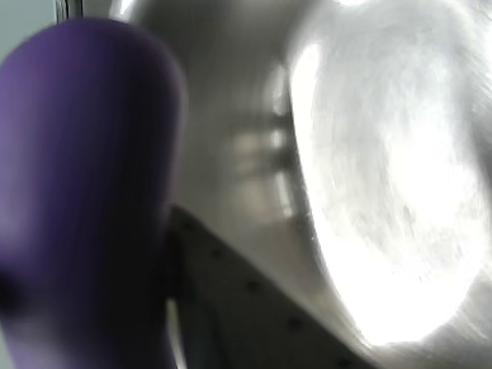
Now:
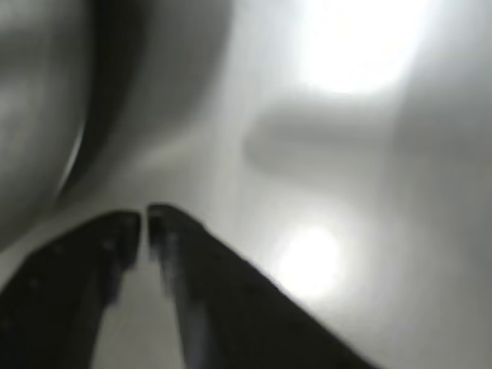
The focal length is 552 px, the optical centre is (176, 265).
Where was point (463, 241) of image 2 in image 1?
out of view
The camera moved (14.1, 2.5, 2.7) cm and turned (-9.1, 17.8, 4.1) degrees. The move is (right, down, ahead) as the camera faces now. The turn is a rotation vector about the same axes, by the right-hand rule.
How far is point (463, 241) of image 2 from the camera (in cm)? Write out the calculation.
Same point in image 1: out of view, so can't triangulate
Estimated depth ~ 12.1 cm
